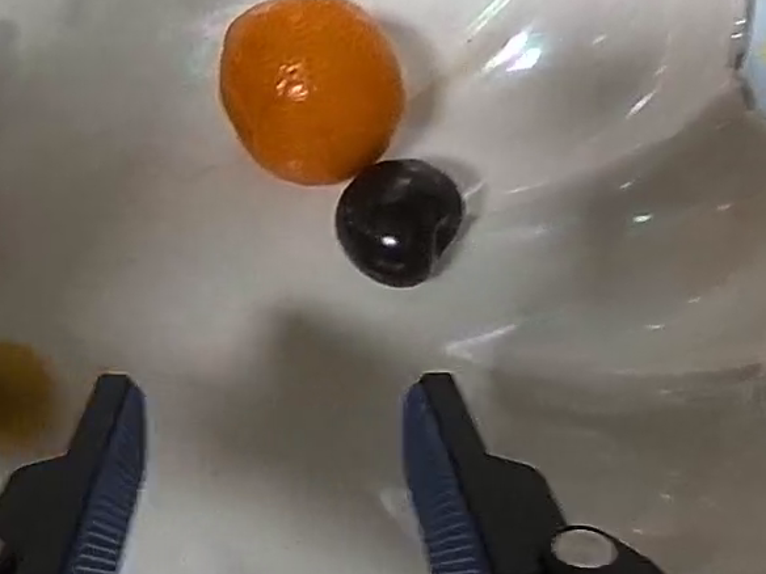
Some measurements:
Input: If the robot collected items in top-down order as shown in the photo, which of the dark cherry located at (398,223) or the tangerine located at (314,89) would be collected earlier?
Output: the tangerine
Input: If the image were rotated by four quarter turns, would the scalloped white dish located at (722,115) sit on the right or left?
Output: right
